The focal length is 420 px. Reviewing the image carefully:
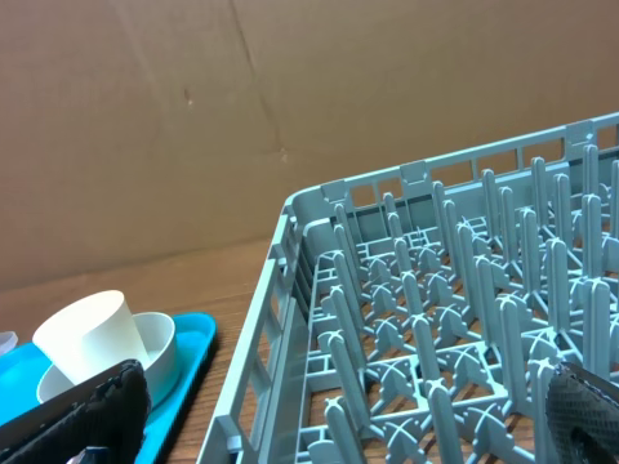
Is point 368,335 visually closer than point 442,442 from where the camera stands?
No

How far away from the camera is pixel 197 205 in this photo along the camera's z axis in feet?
2.19

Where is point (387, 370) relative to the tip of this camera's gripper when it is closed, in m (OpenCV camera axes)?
(0.051, 0.070, 0.217)

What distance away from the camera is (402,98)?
548 mm

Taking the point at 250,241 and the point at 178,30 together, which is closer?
the point at 178,30

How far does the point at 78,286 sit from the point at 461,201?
2.026 feet

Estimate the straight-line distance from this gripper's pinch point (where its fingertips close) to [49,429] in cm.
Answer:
5.5

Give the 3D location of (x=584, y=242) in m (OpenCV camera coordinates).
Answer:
(0.232, 0.009, 0.332)

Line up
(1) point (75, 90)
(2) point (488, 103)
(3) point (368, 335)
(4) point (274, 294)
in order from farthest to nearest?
(1) point (75, 90) → (2) point (488, 103) → (3) point (368, 335) → (4) point (274, 294)

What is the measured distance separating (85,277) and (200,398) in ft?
1.54

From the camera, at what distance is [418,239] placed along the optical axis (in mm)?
498

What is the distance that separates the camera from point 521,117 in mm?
535

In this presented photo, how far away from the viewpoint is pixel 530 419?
256 mm

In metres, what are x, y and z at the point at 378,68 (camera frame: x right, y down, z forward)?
(0.090, -0.212, 0.537)

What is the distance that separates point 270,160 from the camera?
616 millimetres

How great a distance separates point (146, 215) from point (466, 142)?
502mm

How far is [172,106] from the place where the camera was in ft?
1.97

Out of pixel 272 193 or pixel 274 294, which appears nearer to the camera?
pixel 274 294

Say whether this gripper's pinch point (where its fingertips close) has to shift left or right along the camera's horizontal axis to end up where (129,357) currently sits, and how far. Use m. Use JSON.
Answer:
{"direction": "left", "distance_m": 0.168}

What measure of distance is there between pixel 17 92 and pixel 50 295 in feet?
1.04

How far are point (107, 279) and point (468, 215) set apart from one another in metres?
0.58

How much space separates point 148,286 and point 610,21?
0.71 metres

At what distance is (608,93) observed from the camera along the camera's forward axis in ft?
1.66

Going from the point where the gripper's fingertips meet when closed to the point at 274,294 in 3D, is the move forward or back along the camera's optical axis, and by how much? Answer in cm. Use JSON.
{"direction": "forward", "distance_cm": 23.7}

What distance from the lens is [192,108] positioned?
1.961ft

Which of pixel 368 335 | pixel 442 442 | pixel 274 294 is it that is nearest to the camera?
pixel 442 442

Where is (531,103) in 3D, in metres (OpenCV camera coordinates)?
(0.293, -0.169, 0.525)
